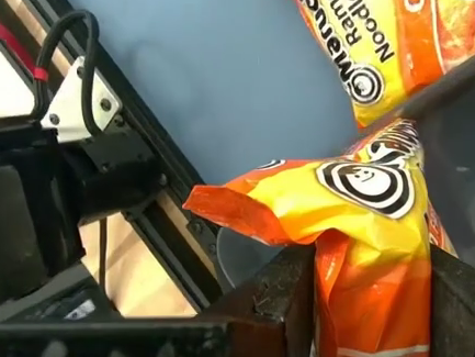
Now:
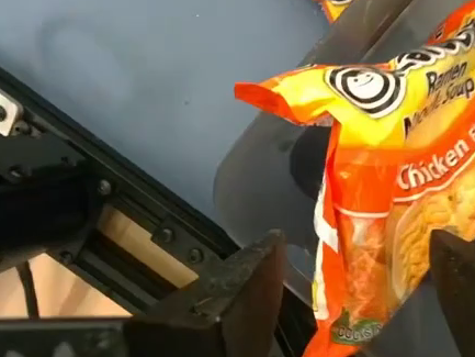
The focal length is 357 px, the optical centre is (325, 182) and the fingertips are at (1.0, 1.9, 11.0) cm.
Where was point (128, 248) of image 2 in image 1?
[174, 220]
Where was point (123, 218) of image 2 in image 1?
[172, 202]
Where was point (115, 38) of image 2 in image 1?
[192, 66]
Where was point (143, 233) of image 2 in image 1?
[183, 217]
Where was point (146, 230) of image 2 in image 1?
[185, 217]
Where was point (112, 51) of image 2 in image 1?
[188, 75]
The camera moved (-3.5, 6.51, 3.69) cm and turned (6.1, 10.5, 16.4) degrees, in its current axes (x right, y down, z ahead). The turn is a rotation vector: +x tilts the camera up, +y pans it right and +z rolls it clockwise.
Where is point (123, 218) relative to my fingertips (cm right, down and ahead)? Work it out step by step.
In image 1: (172, 202)
Lens distortion: small
With the camera's turn undone = (172, 202) rotated by (-6.1, -10.5, -16.4) degrees = (104, 302)
Shift in y = 302 - 218 = 84 px
Pixels from centre = 302 - 182 = 120 px
Depth = (focal length × move down - pixels from centre × move ahead) / shift = (357 × 6.51 - 120 × 3.69) / 84 = (2324.07 - 442.8) / 84 = 1881.27 / 84 = 22.4 cm
Right of the camera = (x - centre x) × depth / focal length = (123 - 325) × 22.4 / 357 = -12.7 cm
Down from the camera = (y - centre y) × depth / focal length = (218 - 182) × 22.4 / 357 = 2.3 cm
Offset = (right, down, depth) - fingertips = (-12.7, 2.3, 22.4) - (1.0, 1.9, 11.0) = (-13.7, 0.4, 11.4) cm
Between the fingers? no
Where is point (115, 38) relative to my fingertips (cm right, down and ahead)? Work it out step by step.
In image 1: (192, 66)
Lens distortion: small
With the camera's turn undone = (192, 66) rotated by (-6.1, -10.5, -16.4) degrees = (91, 152)
Shift in y = 152 - 38 = 114 px
Pixels from centre = 152 - 182 = -30 px
Depth = (focal length × move down - pixels from centre × move ahead) / shift = (357 × 6.51 - (-30) × 3.69) / 114 = (2324.07 - (-110.7)) / 114 = 2434.77 / 114 = 21.4 cm
Right of the camera ≈ -12.8 cm
Down from the camera ≈ -8.7 cm
Offset = (right, down, depth) - fingertips = (-12.8, -8.7, 21.4) - (1.0, 1.9, 11.0) = (-13.8, -10.6, 10.4) cm
Between the fingers? no
